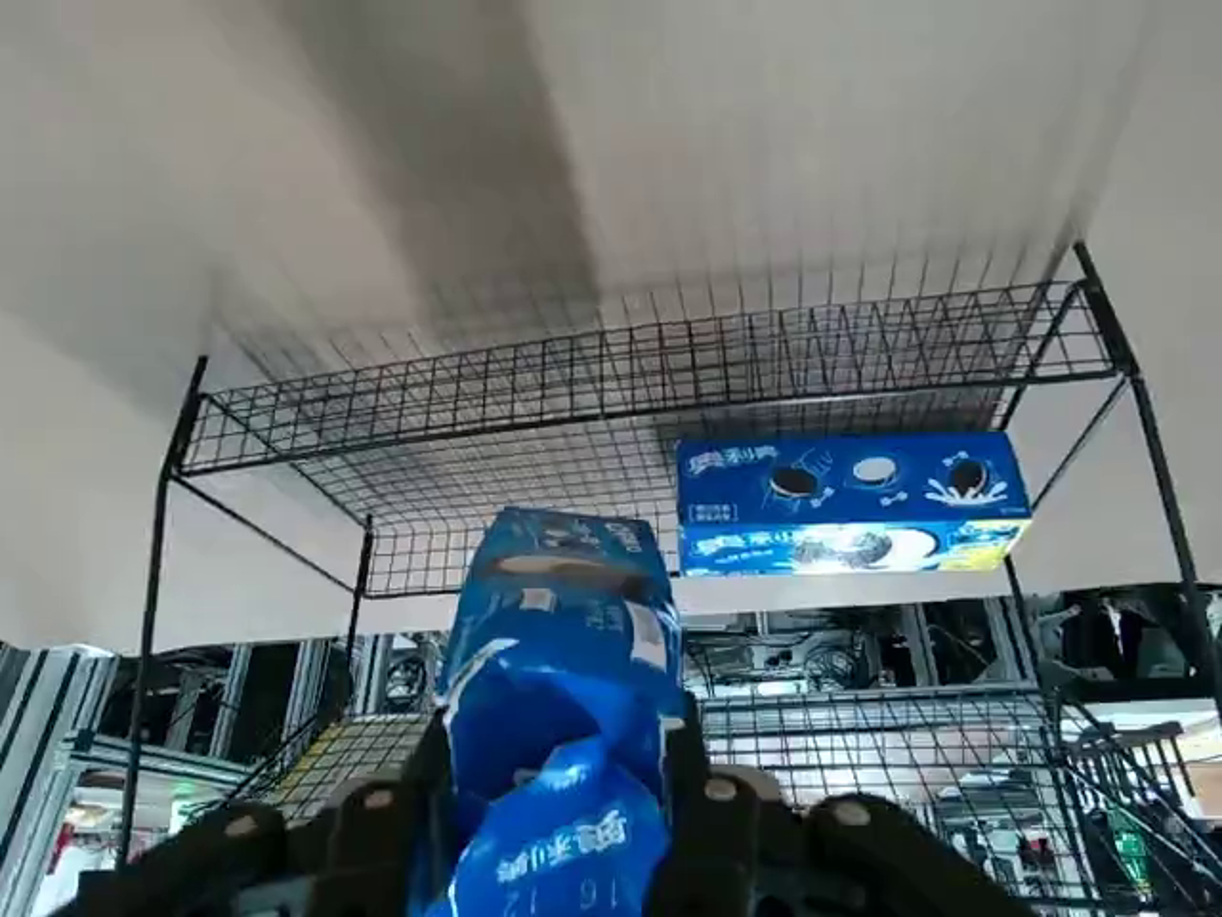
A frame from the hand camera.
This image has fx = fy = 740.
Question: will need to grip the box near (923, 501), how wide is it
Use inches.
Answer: 2.9

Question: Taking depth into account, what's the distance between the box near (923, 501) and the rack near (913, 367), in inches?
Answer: 2.6

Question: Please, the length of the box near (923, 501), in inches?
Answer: 6.7

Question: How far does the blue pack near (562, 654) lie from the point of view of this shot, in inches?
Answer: 5.5

